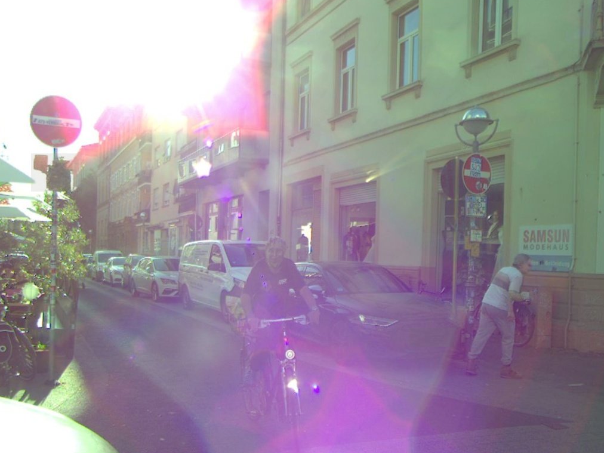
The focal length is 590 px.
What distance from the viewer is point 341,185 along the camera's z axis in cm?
1761

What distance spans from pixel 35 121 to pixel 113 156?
52.0m

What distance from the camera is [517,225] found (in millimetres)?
11365

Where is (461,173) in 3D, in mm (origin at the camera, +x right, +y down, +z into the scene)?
(2353, -750, 9038)

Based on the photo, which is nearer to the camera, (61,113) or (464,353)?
(61,113)

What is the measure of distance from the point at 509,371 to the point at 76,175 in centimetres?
7787

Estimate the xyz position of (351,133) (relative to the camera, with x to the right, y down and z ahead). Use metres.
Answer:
(1.33, -2.45, 16.65)

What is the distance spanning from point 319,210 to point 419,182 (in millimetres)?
4804

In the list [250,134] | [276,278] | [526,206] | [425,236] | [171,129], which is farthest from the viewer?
[171,129]

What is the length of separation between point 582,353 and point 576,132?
354 cm

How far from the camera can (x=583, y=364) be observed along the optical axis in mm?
8604

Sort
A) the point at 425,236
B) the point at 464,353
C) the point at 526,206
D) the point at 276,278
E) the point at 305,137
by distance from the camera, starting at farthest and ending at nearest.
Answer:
the point at 305,137
the point at 425,236
the point at 526,206
the point at 464,353
the point at 276,278

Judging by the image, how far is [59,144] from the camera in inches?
281

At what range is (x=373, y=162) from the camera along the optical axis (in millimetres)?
15725

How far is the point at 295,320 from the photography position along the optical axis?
186 inches

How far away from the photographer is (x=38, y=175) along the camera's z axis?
6638 millimetres

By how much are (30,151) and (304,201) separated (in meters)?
13.3

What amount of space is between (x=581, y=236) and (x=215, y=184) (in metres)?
18.8

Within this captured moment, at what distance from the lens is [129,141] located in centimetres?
4831

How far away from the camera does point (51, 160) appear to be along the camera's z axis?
6.73 meters

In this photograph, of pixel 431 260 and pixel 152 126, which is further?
pixel 152 126

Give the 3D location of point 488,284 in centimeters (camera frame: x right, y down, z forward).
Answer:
(245, 76, 799)
